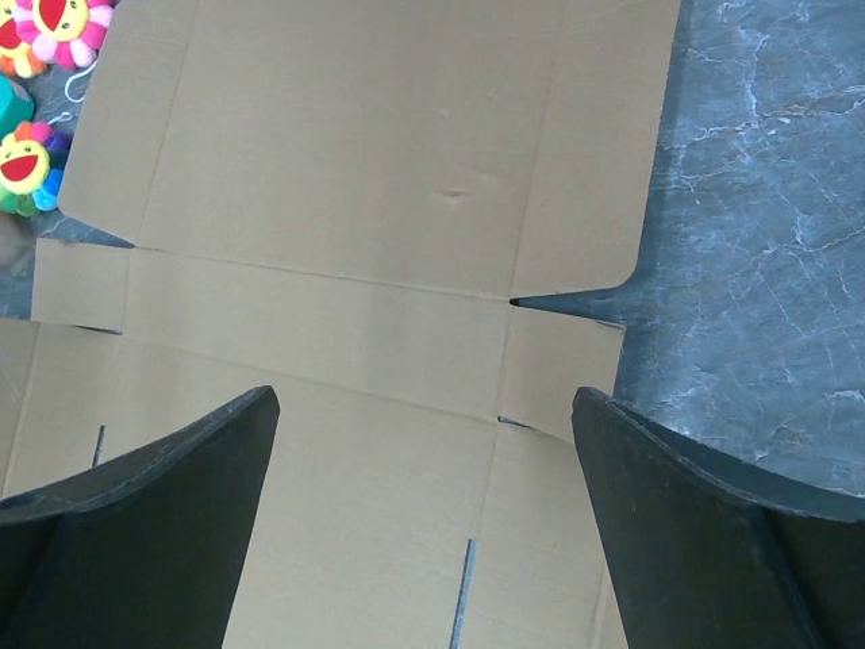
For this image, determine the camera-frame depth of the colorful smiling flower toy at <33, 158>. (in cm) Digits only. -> 37.1
